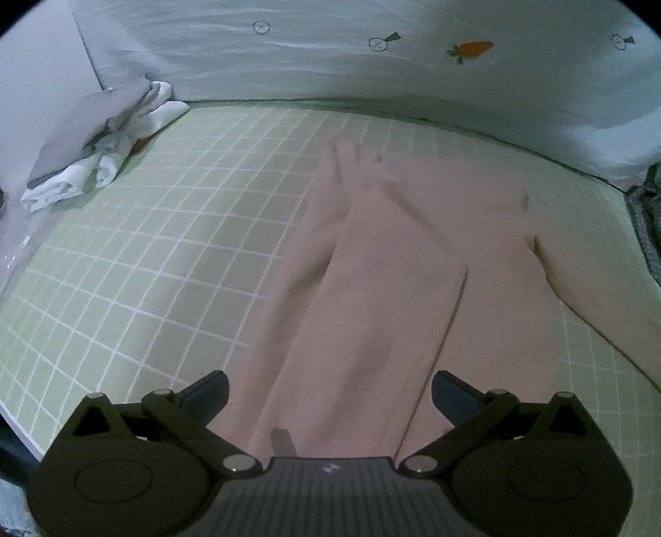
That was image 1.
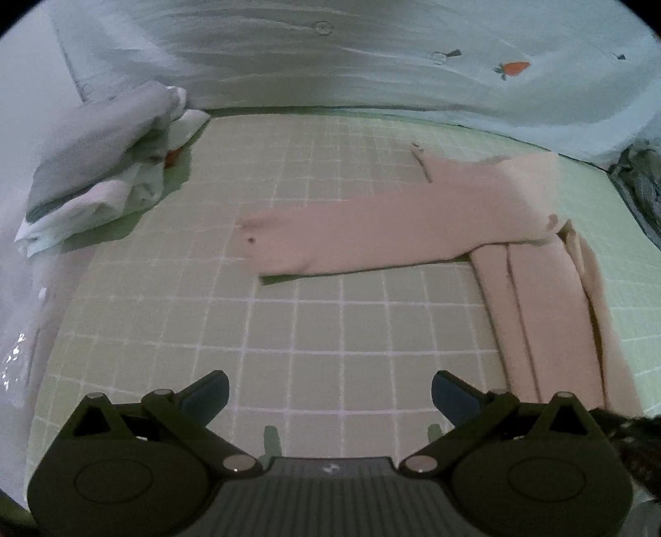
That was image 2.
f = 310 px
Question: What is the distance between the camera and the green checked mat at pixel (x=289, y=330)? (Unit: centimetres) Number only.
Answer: 24.2

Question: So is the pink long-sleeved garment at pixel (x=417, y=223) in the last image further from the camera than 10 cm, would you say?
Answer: yes

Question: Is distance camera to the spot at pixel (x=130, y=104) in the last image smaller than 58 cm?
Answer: yes

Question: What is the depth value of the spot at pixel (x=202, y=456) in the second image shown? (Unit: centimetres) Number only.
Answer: 6.0

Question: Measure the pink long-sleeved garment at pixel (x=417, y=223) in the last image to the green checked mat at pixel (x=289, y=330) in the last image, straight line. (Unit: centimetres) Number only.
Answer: 18.4

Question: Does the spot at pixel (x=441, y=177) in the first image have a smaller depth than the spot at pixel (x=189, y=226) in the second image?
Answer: no

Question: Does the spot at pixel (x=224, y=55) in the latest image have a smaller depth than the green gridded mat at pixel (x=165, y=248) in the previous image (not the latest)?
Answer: no

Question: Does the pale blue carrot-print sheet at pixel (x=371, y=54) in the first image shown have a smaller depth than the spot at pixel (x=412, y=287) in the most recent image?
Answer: no

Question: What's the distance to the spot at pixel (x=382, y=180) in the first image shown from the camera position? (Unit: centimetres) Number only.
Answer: 36.2

